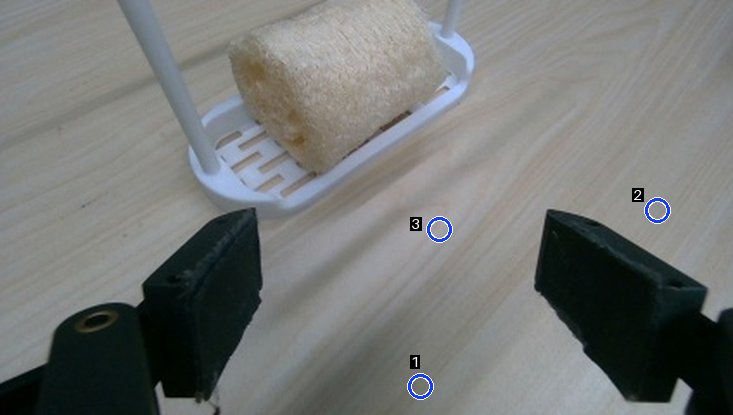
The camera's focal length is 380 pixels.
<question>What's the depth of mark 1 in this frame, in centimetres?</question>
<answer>~13.9 cm</answer>
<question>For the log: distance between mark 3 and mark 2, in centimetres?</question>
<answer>~11.3 cm</answer>
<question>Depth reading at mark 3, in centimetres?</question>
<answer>~17.3 cm</answer>
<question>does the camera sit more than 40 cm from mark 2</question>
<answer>no</answer>
